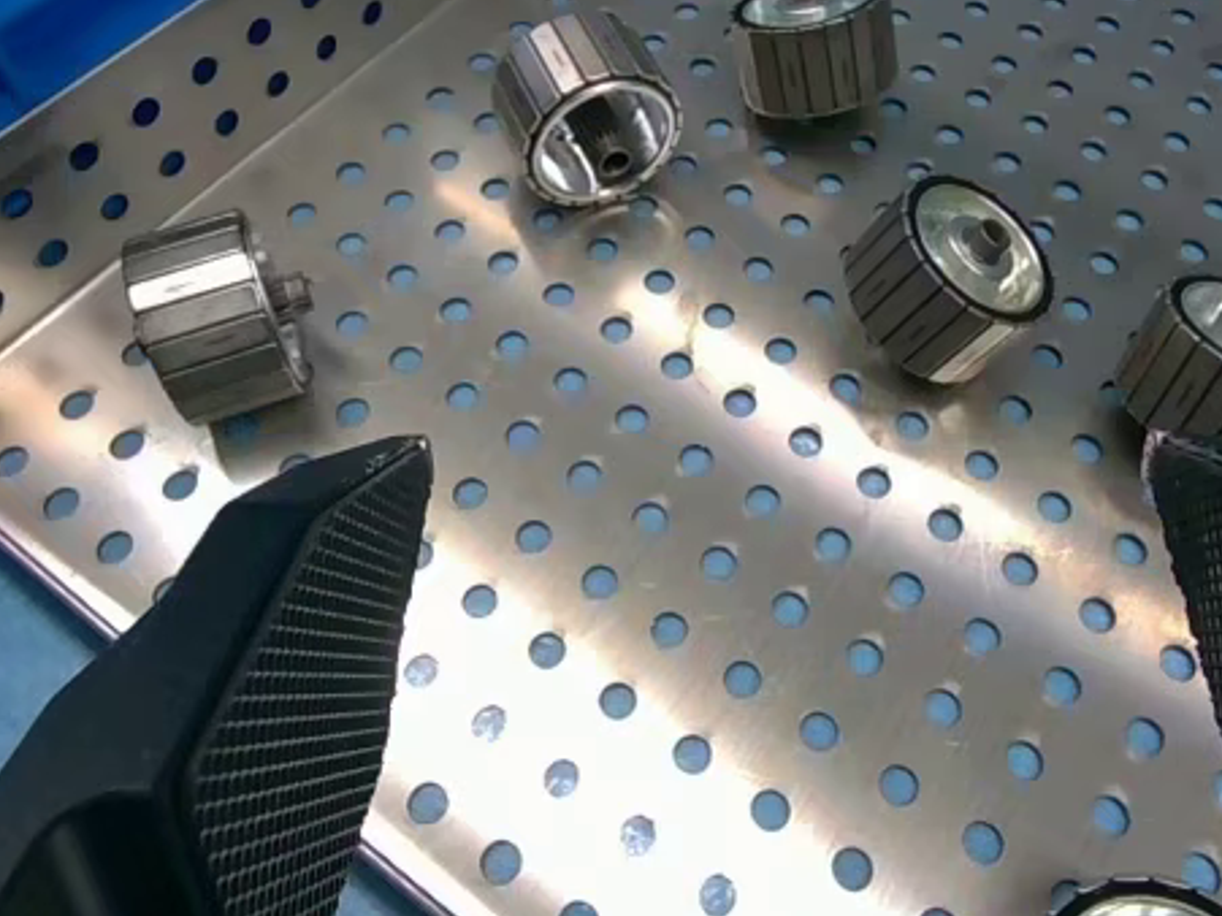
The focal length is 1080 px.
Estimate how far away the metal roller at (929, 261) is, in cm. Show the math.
True size: about 3.4 cm
Opposite edges: (884, 209), (1002, 343)
Apparent size = sqrt((1002 - 884)^2 + (343 - 209)^2) = 179 px
Depth = focal length * true size / apparent size = 1080 * 3.4 / 179 = 20.5 cm
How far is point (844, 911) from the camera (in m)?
0.166
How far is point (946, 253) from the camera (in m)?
0.206
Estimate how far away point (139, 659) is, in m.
0.064
